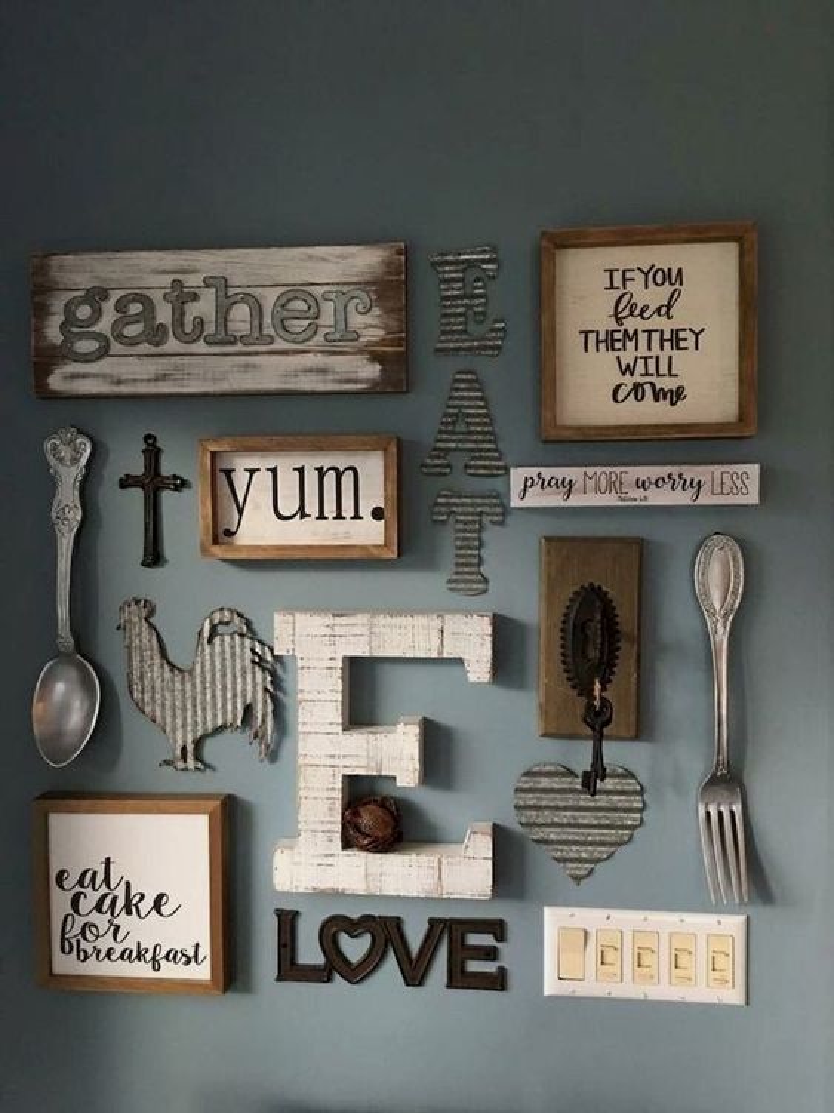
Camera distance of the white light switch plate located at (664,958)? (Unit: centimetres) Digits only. 210.0
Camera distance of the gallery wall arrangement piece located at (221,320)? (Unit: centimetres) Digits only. 212.1
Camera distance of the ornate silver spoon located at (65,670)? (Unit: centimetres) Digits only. 215.4
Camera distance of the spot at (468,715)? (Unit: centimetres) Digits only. 212.3
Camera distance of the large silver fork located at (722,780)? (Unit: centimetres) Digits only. 207.4
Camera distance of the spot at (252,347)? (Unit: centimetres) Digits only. 212.2
